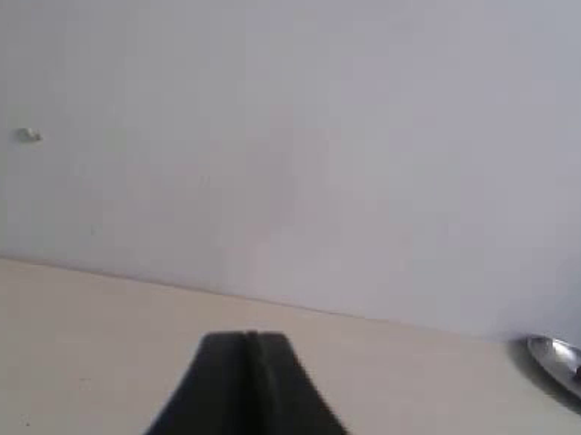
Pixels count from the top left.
Which has more distance from the camera: the point at <528, 90> or the point at <161, 405>? the point at <528, 90>
From this vantage point, how far off is the point at <297, 39>? 69.2 cm
The point at <18, 85> is how far from the camera? 61.4 cm
The point at <511, 329> is how far from the camera? 99.1 cm
